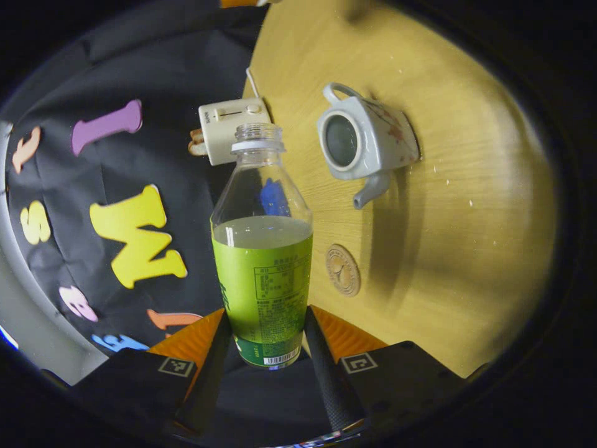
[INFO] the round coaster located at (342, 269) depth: 31 cm
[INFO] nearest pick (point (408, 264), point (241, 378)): point (408, 264)
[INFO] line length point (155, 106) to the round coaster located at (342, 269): 78 cm
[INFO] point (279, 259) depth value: 9 cm
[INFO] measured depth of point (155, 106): 43 cm
